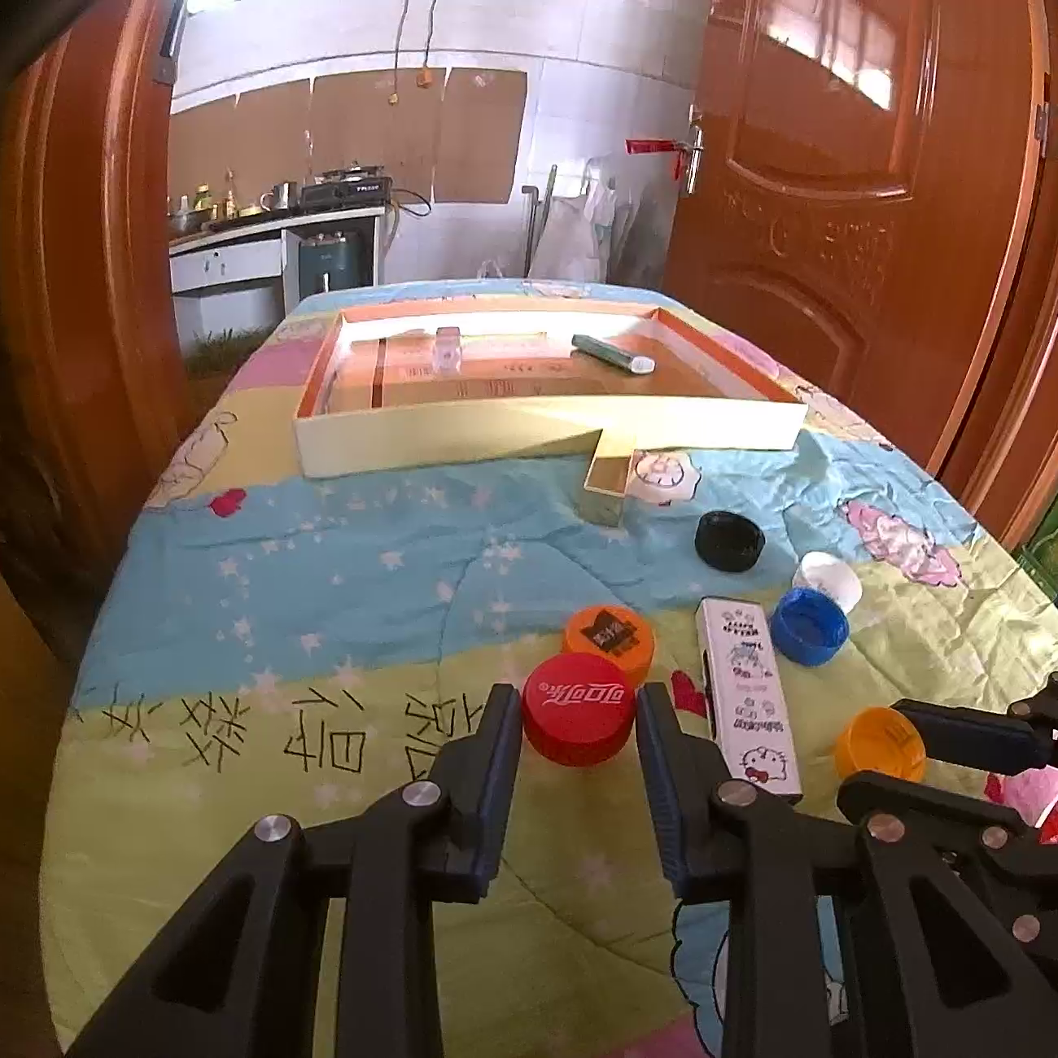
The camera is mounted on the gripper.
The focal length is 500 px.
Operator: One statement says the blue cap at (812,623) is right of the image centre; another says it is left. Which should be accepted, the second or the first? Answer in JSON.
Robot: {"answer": "the first"}
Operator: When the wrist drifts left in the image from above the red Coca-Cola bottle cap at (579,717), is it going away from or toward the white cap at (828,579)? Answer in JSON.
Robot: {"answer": "away from"}
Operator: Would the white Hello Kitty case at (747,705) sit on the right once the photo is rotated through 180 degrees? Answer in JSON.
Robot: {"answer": "no"}
